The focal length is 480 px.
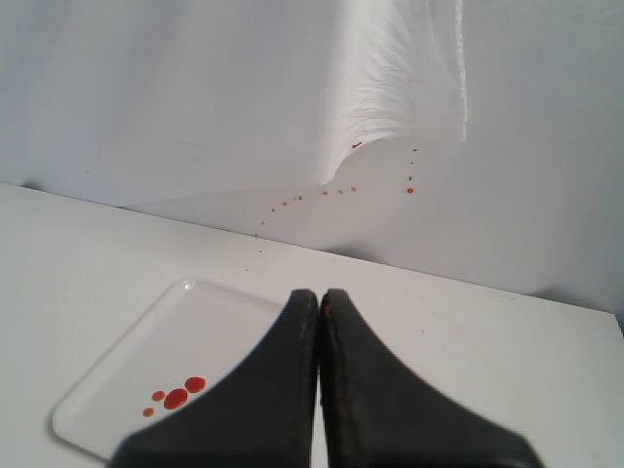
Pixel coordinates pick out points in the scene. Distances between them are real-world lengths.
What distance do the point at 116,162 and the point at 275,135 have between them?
0.30 metres

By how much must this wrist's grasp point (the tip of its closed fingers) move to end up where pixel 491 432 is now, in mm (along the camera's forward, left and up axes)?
(-62, -20, 8)

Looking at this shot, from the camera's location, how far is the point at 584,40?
0.54 metres

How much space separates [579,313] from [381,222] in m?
0.32

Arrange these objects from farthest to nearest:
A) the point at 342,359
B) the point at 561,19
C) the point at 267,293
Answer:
the point at 267,293 > the point at 561,19 > the point at 342,359

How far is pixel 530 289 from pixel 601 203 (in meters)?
0.17

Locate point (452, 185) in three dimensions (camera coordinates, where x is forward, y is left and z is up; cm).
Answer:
(67.8, -19.9, 4.0)

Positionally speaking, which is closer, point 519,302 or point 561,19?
point 561,19

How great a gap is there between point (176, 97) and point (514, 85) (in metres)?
0.45

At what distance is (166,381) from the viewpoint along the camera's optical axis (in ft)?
1.79

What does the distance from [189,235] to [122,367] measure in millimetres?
280

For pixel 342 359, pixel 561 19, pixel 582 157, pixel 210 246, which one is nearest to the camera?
pixel 342 359

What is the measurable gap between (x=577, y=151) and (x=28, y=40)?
0.77 m

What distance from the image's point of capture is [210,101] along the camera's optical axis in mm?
680

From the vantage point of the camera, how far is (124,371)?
553mm

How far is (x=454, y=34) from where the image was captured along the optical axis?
1.836 ft

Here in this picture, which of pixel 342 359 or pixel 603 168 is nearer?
pixel 342 359

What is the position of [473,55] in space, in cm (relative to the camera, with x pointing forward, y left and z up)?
(57.5, -19.2, 18.9)

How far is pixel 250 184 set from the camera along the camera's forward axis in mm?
741

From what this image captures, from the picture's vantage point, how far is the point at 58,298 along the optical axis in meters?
0.65

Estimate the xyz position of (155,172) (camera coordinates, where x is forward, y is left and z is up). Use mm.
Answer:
(775, 251, 68)

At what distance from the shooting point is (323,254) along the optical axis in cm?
78.8

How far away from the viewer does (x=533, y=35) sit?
1.807ft

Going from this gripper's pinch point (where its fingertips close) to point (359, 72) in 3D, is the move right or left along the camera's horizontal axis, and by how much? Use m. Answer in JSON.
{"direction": "right", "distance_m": 0.055}

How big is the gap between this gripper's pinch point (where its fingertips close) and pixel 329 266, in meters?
0.64

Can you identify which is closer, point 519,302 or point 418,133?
point 418,133

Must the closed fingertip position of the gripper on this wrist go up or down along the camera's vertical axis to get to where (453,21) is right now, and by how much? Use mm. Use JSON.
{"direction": "up", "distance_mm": 253}
